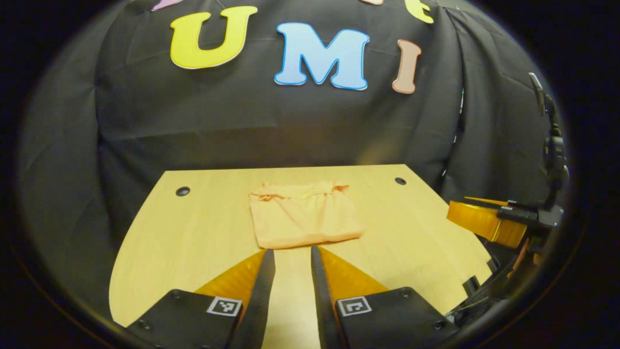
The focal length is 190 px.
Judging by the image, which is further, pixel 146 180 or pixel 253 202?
pixel 146 180

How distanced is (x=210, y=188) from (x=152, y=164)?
396 mm

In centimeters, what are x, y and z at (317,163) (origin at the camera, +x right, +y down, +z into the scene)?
(3.6, -5.7, 84.7)

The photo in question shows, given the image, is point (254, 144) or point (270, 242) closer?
point (270, 242)

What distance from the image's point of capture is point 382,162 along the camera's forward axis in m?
0.88

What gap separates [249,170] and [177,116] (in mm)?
415

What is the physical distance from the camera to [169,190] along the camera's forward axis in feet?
1.80

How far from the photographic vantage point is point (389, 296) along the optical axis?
71 millimetres

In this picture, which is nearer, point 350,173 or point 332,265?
point 332,265

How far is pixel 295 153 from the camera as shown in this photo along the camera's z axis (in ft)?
2.63

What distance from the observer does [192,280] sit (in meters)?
0.28

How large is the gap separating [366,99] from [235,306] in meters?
0.83

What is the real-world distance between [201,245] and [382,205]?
1.897 feet

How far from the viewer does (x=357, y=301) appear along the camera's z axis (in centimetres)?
7.1

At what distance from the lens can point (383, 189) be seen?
2.304ft

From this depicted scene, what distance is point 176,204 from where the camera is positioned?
493 mm

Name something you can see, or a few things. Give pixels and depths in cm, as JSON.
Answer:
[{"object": "shirt", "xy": [302, 217], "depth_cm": 52.6}, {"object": "tabletop", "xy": [184, 242], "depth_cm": 37.0}]

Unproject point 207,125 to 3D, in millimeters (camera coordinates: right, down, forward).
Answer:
(-410, -224, 640)
